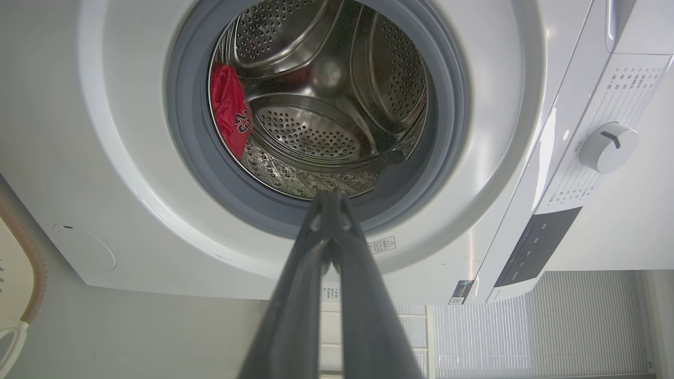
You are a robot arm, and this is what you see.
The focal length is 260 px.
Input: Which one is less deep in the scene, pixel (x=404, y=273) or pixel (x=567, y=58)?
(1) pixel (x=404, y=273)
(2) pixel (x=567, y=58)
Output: (2)
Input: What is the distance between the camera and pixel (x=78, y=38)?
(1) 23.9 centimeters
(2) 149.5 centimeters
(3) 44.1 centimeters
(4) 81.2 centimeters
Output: (1)
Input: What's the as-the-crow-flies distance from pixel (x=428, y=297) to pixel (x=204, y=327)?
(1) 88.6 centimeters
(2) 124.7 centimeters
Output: (1)
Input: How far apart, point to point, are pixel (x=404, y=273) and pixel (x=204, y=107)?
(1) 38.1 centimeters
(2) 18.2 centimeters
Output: (1)
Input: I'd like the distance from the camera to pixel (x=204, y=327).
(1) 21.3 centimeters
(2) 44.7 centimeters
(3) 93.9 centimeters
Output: (3)
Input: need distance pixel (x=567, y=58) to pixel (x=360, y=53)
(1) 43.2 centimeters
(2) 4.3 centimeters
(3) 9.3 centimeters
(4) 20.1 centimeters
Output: (1)
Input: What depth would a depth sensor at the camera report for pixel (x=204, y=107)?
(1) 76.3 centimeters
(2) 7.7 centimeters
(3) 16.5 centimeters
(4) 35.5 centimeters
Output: (4)
